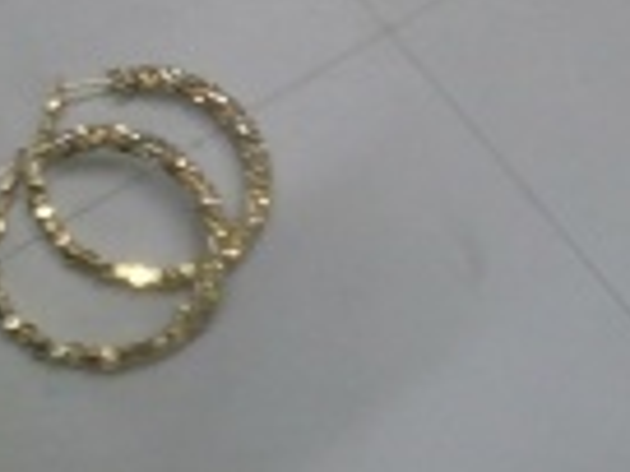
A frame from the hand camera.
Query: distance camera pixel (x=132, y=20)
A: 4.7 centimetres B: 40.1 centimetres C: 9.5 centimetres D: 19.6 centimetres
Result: D: 19.6 centimetres
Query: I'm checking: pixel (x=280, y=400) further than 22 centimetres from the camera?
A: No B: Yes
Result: A: No
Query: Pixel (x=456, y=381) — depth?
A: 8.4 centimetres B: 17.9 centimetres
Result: B: 17.9 centimetres
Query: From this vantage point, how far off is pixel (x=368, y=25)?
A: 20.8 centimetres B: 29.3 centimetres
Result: A: 20.8 centimetres
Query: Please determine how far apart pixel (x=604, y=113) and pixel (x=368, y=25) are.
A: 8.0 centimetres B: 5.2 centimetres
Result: B: 5.2 centimetres
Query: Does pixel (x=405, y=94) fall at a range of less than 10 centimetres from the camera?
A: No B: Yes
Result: A: No
